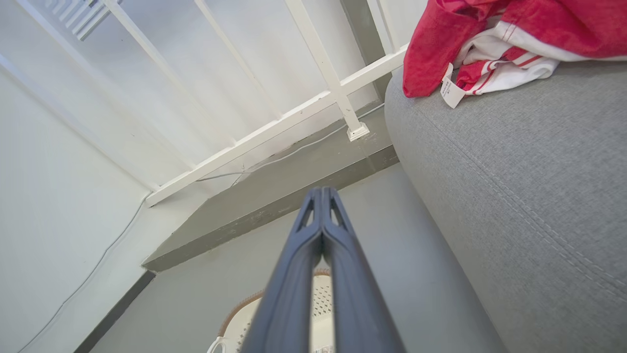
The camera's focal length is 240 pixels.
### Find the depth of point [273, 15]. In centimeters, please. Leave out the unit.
83.1

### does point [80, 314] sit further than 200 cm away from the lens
No

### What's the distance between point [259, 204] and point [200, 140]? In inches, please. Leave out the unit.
18.4

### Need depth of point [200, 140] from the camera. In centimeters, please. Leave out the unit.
107.4

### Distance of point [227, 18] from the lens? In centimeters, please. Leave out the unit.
82.4

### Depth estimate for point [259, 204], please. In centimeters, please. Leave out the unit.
85.1

